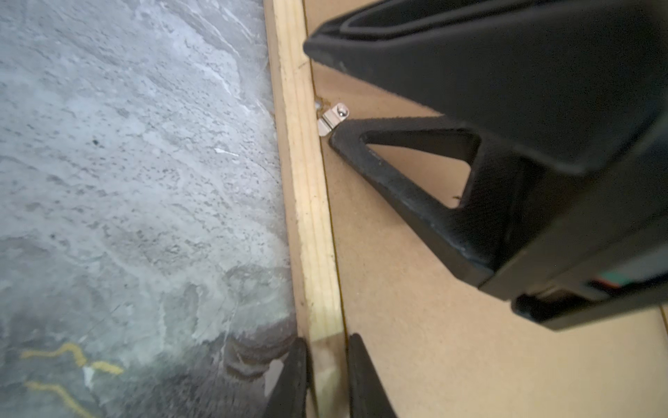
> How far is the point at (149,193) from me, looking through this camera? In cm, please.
9.4 cm
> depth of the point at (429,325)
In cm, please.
12.0 cm
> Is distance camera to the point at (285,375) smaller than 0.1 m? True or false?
True
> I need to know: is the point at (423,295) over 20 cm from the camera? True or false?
False
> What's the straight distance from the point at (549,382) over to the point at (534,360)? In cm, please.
1.8 cm
